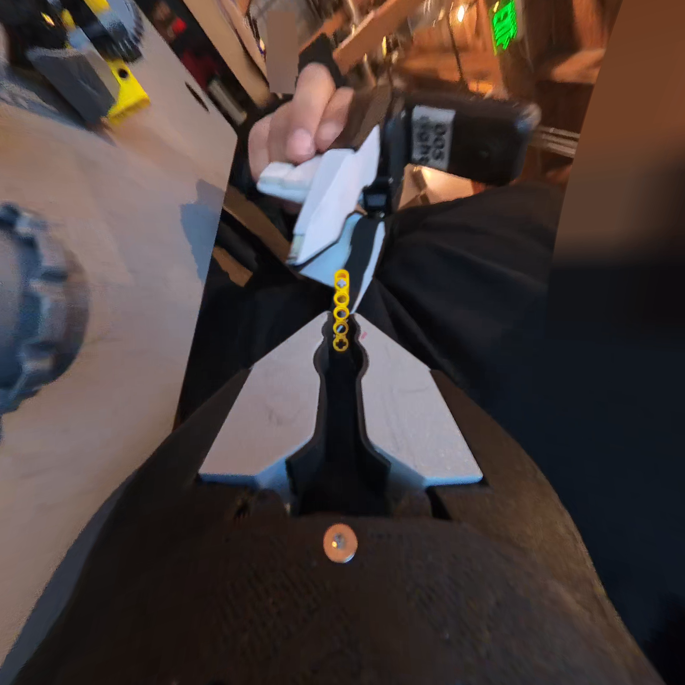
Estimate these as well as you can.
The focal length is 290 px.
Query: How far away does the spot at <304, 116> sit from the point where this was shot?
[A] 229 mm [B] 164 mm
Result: [B] 164 mm
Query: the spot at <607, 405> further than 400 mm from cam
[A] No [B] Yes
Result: [A] No
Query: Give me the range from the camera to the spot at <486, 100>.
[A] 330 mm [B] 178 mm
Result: [B] 178 mm
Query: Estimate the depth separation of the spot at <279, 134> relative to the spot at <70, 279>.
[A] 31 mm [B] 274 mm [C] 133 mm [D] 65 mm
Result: [C] 133 mm
